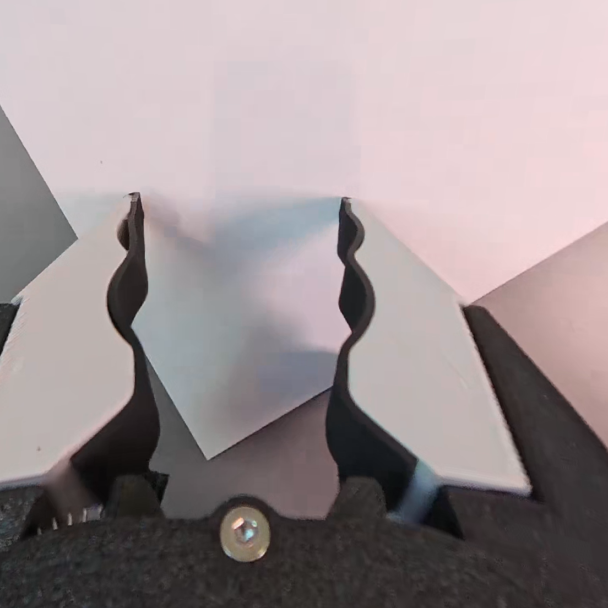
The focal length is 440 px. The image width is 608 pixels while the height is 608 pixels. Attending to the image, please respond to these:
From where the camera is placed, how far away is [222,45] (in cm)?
14.1

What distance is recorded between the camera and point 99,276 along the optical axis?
0.09 metres

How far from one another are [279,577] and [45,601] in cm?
2.5

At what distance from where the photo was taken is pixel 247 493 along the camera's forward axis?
0.522 ft

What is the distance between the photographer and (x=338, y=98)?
0.15 meters

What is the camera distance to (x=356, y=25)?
146 mm

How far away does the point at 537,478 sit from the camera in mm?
70

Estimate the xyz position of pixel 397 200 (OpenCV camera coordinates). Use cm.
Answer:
(3.0, -3.8, 15.6)

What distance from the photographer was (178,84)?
14.0cm

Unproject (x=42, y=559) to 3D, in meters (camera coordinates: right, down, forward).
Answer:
(-0.030, 0.028, 0.050)

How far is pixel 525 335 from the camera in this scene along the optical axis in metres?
0.17

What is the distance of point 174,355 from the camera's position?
15.1 cm

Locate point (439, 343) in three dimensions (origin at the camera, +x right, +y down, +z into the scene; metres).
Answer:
(0.024, 0.006, 0.089)
